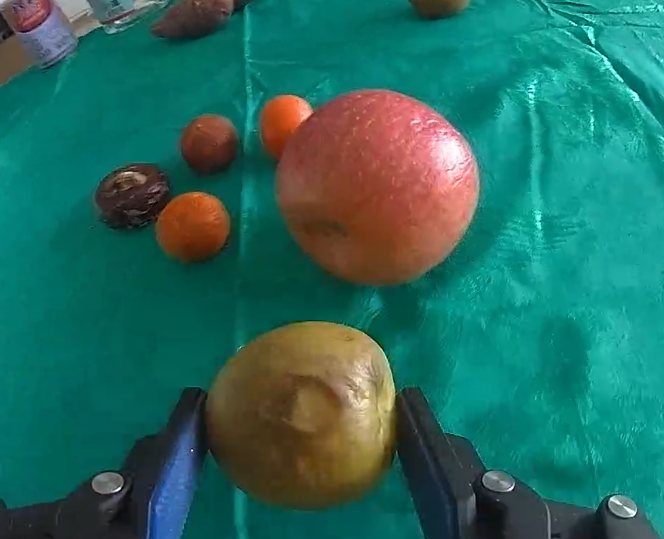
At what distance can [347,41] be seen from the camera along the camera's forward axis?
0.274 m

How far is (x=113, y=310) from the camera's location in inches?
7.33

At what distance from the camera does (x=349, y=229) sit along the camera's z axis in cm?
12.7

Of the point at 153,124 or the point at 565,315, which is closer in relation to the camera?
the point at 565,315

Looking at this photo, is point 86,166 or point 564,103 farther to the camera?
point 86,166

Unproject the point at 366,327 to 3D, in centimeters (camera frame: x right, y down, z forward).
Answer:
(1.2, 2.1, 15.8)

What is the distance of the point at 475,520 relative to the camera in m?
0.071

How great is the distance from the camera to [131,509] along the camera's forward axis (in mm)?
67

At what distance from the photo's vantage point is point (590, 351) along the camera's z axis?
0.441ft

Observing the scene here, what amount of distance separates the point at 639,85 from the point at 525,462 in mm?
232

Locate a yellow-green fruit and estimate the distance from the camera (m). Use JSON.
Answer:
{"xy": [305, 417], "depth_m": 0.090}

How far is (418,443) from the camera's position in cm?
9.4

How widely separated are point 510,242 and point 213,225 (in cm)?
12.5

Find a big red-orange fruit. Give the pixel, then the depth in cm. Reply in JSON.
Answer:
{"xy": [376, 189], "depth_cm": 12.3}

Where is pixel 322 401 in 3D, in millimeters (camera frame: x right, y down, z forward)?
(-2, 28, 91)

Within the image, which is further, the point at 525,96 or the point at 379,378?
the point at 525,96

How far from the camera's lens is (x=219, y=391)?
0.102 metres

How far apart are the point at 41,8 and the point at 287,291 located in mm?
501

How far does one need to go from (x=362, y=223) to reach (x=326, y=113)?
1.49 inches
